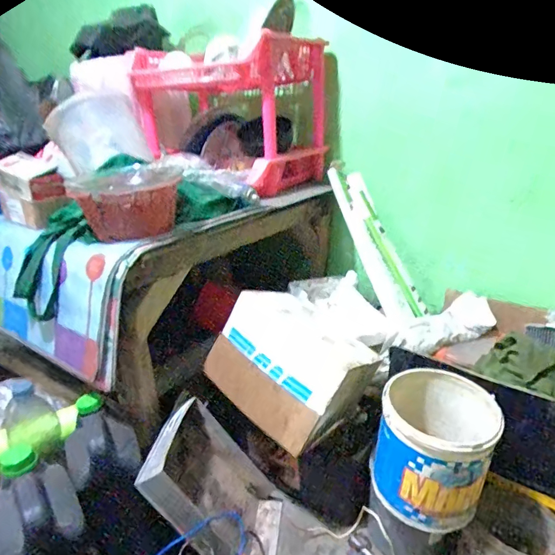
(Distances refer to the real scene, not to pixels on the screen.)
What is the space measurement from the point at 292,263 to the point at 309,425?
1.583 ft

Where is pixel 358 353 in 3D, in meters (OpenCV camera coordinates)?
(0.155, 0.147, 0.815)

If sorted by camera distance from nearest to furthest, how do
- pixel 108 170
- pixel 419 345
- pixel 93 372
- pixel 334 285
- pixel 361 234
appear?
pixel 93 372
pixel 108 170
pixel 419 345
pixel 361 234
pixel 334 285

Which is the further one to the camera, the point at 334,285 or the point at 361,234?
the point at 334,285

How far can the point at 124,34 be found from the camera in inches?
43.20

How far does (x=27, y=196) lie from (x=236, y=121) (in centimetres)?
49.8

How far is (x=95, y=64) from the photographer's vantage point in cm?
111.5

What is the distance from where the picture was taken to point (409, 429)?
2.149 ft

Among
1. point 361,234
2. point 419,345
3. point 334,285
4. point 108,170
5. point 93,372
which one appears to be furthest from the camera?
point 334,285

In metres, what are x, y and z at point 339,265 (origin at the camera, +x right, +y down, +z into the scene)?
(0.189, -0.035, 1.286)

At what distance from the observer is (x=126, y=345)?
0.778 meters

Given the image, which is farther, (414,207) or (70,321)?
(414,207)

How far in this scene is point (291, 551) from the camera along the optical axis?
838 mm

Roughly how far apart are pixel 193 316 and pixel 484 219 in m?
0.737

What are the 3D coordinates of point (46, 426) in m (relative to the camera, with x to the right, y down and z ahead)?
(-0.427, 0.276, 0.782)

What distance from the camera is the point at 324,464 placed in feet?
2.933

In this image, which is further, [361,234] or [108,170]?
[361,234]

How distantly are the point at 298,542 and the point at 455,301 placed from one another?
0.679 m

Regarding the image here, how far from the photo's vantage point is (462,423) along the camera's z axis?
734mm

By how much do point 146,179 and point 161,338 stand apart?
1.027 feet

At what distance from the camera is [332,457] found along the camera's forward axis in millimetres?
896

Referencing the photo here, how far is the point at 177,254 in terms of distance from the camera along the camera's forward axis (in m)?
0.786

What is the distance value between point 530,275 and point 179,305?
82.8 cm
